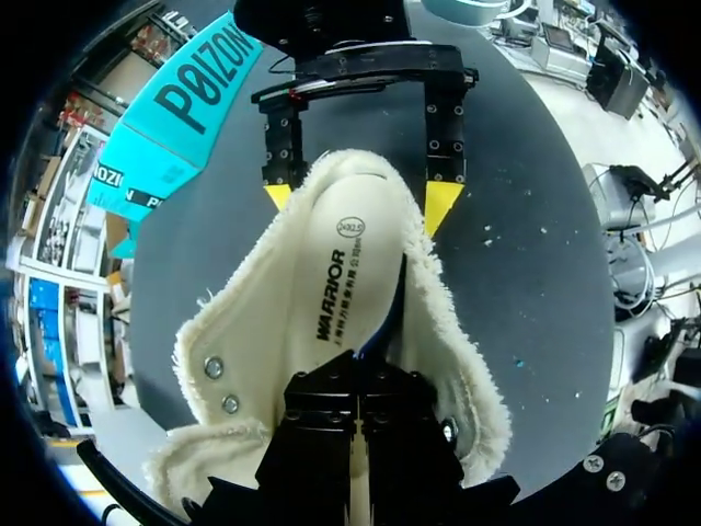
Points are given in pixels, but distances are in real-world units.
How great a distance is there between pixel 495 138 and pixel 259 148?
23.2 cm

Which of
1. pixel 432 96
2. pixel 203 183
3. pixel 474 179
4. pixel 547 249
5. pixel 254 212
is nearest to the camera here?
pixel 432 96

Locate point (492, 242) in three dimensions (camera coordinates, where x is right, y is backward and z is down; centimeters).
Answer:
(8.5, -12.7, -1.6)

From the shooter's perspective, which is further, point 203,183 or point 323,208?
point 203,183

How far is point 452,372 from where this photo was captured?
0.210ft

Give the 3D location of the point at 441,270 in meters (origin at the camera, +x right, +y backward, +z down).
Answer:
(0.052, -0.134, 0.001)

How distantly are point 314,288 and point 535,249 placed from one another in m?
0.14

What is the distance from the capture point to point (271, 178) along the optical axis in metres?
0.12

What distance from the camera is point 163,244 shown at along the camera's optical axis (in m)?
0.26

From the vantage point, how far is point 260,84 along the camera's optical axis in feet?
0.86

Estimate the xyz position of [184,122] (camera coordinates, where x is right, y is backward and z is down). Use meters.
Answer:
(-0.228, -0.196, -0.195)

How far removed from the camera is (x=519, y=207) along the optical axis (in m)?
0.12

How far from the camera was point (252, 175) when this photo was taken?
20.7cm

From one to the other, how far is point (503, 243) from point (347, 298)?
0.10 metres

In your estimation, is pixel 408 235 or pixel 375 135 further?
pixel 375 135

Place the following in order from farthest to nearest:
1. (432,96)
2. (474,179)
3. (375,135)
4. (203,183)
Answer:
1. (203,183)
2. (375,135)
3. (474,179)
4. (432,96)

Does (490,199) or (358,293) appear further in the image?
(490,199)

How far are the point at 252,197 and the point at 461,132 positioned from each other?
186 millimetres

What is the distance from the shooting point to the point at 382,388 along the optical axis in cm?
7.4

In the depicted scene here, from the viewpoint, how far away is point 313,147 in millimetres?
186

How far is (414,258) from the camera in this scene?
0.310ft

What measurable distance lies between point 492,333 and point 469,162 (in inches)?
4.60

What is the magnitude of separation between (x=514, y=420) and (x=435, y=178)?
157mm
